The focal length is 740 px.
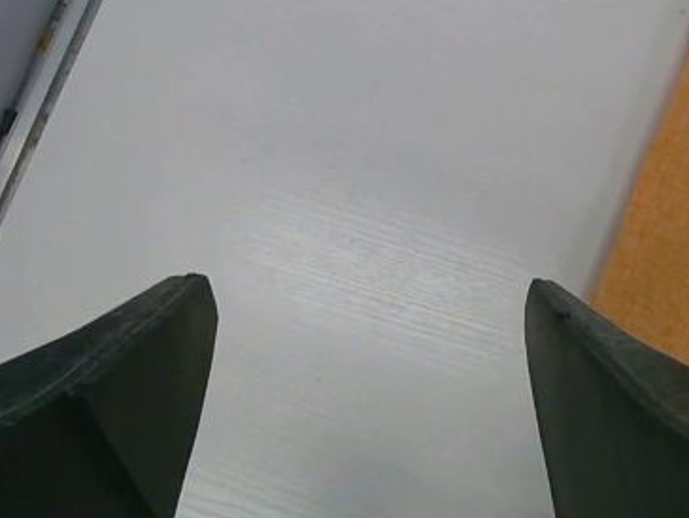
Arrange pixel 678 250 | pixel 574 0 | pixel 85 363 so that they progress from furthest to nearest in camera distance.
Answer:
pixel 574 0, pixel 678 250, pixel 85 363

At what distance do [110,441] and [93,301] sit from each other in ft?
1.207

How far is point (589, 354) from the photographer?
9.9 centimetres

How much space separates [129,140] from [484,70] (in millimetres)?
225

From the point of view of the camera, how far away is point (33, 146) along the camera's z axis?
0.472 meters

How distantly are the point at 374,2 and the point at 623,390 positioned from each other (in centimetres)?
41.9

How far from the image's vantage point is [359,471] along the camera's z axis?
423 mm

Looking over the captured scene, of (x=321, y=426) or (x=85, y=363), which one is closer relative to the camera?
(x=85, y=363)

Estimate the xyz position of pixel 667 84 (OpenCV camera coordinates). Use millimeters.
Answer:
(202, -109, 443)

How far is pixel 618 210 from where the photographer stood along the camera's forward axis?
0.434m

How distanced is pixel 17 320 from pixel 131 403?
1.248ft

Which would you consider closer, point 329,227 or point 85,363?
point 85,363

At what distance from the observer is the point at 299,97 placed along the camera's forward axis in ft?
1.505

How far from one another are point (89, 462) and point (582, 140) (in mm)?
402

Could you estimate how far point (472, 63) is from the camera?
1.489 ft

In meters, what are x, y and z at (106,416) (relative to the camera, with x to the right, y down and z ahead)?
(-0.030, 0.020, 0.098)

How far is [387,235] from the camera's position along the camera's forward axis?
1.449 ft

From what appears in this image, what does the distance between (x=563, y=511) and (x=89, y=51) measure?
0.443 metres

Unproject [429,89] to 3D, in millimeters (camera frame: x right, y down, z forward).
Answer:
(53, -106, 453)

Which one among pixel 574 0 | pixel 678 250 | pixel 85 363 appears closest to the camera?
pixel 85 363

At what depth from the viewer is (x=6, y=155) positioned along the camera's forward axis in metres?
0.482

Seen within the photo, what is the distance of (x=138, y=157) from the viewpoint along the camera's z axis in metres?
0.460
